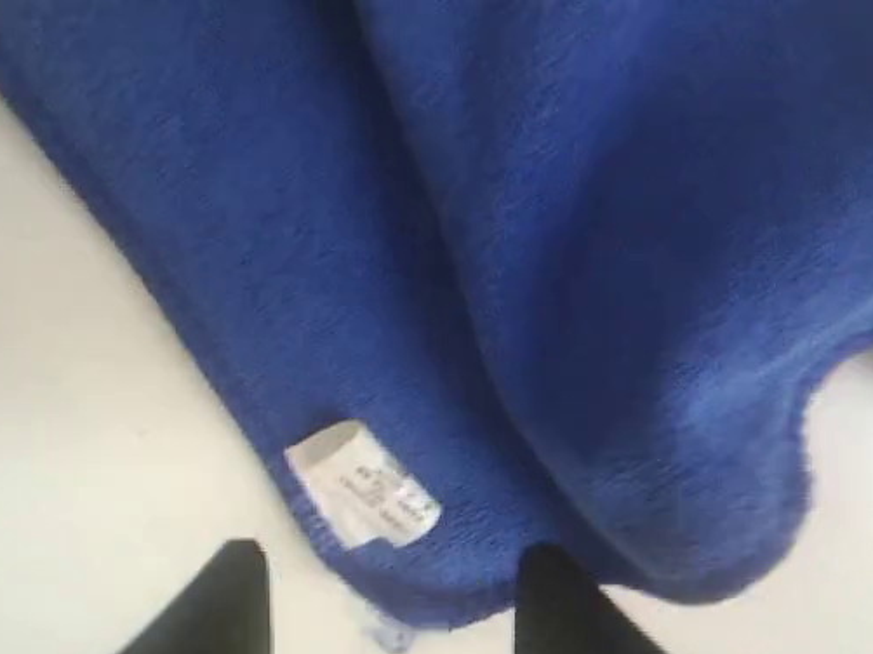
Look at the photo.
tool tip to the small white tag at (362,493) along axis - 4.5 cm
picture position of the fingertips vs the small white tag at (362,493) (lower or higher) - lower
